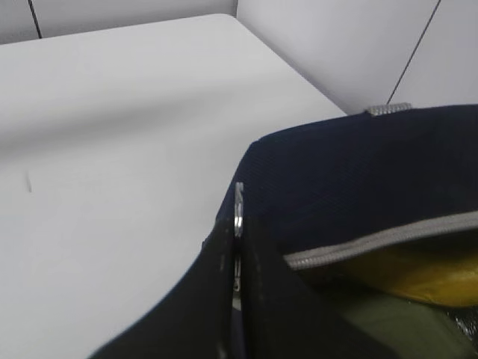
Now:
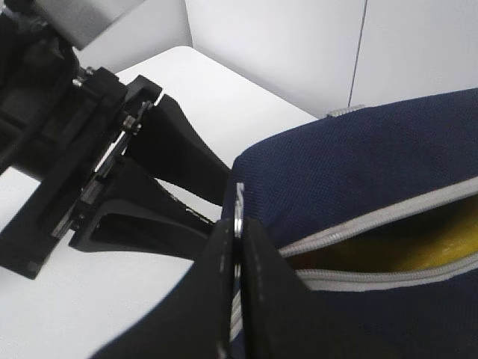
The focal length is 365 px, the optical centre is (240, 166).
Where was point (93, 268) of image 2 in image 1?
[95, 202]
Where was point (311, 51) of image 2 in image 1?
[361, 47]
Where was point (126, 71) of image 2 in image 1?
[165, 23]
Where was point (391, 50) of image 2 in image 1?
[449, 62]
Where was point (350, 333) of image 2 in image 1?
on the gripper
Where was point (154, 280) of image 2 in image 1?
[156, 229]
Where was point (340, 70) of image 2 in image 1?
[387, 73]
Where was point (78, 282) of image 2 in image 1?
[77, 212]
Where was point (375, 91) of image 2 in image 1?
[418, 102]
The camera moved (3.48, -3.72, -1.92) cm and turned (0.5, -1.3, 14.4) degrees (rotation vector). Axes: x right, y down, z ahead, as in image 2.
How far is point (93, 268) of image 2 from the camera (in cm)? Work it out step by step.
Match in image 1: (95, 202)
Lens distortion: small
Corrected for the turn = (95, 202) rotated by (-0.5, 1.3, -14.4) degrees = (118, 239)
Shift in y = 239 − 268 = -29 px
Pixels from centre = 239 − 166 = 73 px
Depth = (focal length × move down − pixels from centre × move ahead) ÷ shift = (365 × (-3.72) − 73 × (-1.92)) ÷ (-29) = (-1357.8 − (-140.16)) ÷ (-29) = -1217.64 ÷ (-29) = 42.0 cm
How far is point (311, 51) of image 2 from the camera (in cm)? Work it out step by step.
Match in image 1: (361, 47)
Lens distortion: small
Corrected for the turn = (361, 47) rotated by (-0.5, 1.3, -14.4) degrees = (337, 22)
Shift in y = 22 − 51 = -29 px
Pixels from centre = 22 − 166 = -144 px
Depth = (focal length × move down − pixels from centre × move ahead) ÷ shift = (365 × (-3.72) − (-144) × (-1.92)) ÷ (-29) = (-1357.8 − 276.48) ÷ (-29) = -1634.28 ÷ (-29) = 56.4 cm
